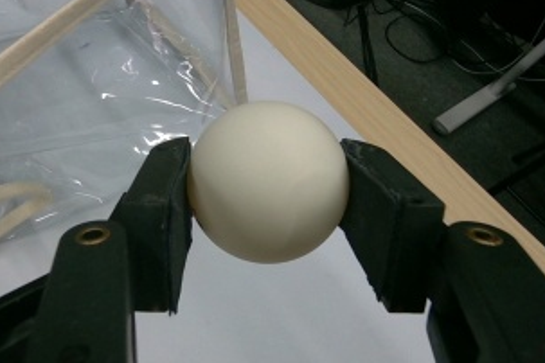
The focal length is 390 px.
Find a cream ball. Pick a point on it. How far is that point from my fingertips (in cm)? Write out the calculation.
Where the fingertips would meet: at (264, 169), depth ≈ 11.2 cm
Cream ball: at (267, 180), depth ≈ 8.1 cm
Ahead = object depth - fingertip depth = 8.1 - 11.2 = -3.1 cm
Right of the fingertips ≈ -0.2 cm
Down from the fingertips ≈ 0.0 cm
Total distance = √(ahead² + right² + down²) = √((-3.1)² + (-0.2)² + 0.0²) = 3.1 cm
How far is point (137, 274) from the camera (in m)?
0.073
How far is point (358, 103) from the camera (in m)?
0.461
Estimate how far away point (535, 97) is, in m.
1.516
